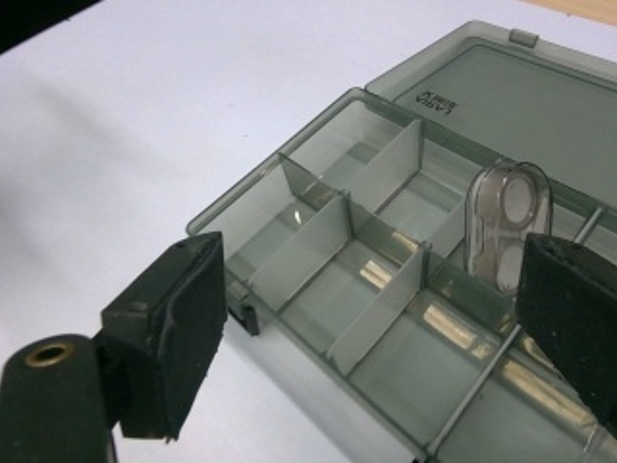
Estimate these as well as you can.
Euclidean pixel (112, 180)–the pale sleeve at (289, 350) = Not in view
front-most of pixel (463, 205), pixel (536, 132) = Pixel (463, 205)
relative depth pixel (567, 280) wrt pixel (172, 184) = -216 mm
